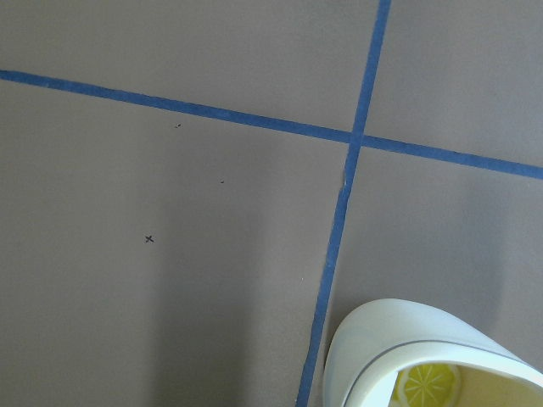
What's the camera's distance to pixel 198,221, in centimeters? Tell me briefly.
I'd say 35.9 centimetres.
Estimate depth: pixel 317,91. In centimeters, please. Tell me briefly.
34.9 centimetres or so.
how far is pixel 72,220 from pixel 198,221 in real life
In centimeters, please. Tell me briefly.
Just about 11.9 centimetres.
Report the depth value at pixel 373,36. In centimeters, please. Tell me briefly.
Close to 34.5 centimetres.
